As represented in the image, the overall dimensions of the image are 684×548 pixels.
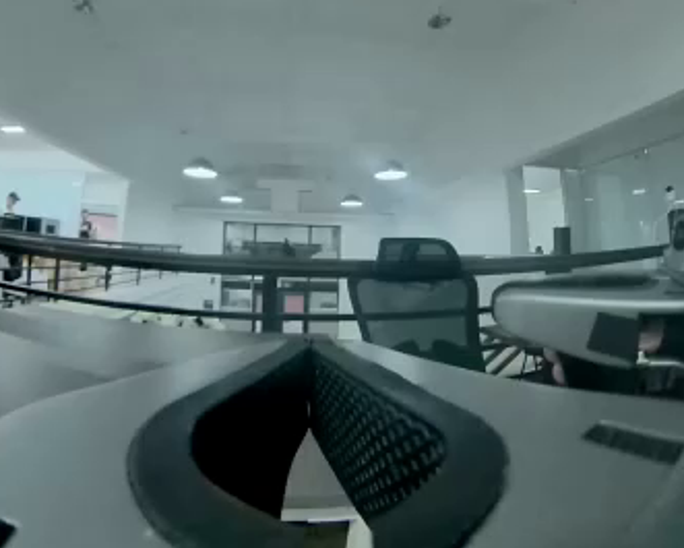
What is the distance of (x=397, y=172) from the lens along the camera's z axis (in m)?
4.680

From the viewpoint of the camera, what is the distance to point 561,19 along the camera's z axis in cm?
240.4

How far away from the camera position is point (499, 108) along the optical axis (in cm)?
381.7

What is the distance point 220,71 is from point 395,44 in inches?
94.08

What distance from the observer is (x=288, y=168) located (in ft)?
16.572

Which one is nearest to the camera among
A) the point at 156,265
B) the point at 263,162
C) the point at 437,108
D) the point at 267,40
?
the point at 156,265

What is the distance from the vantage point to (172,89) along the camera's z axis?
3.559 m

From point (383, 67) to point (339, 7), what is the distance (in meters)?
1.167

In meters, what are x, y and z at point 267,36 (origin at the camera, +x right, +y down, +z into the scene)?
(-0.834, -2.722, 2.835)

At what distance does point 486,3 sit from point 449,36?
2.003ft

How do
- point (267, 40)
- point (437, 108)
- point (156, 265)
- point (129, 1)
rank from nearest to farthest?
1. point (156, 265)
2. point (129, 1)
3. point (267, 40)
4. point (437, 108)

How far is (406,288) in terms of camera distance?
1212 mm

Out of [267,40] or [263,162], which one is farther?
[263,162]

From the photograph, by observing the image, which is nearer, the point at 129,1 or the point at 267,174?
the point at 129,1

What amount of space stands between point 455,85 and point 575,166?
8.446 feet

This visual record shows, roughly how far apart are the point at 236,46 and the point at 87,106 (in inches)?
86.48

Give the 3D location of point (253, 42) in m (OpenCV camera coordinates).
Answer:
(-1.038, -2.722, 2.920)

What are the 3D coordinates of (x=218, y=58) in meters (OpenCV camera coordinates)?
(-1.586, -2.705, 3.143)

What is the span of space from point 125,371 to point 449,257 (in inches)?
44.65

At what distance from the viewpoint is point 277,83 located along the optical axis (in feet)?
12.346

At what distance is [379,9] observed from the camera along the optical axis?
97.40 inches

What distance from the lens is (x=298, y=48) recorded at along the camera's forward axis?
3084 mm

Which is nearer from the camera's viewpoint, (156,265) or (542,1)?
(156,265)
